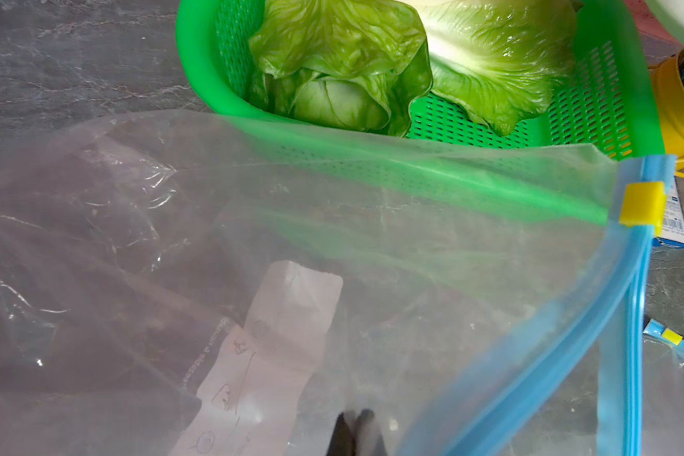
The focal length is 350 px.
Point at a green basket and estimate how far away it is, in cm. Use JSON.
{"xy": [602, 112], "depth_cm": 33.3}
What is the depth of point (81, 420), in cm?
21.1
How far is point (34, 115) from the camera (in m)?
0.255
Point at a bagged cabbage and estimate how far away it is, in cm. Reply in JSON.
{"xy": [337, 47], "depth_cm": 21.4}
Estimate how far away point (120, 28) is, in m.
0.293
